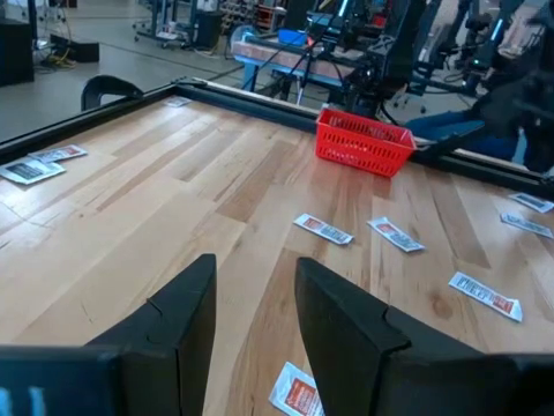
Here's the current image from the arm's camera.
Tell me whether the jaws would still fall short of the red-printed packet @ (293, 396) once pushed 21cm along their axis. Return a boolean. False
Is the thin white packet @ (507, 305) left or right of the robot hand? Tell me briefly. I'd say right.
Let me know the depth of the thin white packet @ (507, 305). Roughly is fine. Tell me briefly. The depth is 36cm.
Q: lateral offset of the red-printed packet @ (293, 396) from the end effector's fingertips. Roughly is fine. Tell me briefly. Best guess: 3cm to the right.
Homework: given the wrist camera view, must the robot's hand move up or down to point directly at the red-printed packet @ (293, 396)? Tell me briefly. It has to go down to point at the red-printed packet @ (293, 396).
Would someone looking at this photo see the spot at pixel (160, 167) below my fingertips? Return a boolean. False.
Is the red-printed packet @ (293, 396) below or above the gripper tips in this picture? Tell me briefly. In the picture, the red-printed packet @ (293, 396) is below the gripper tips.
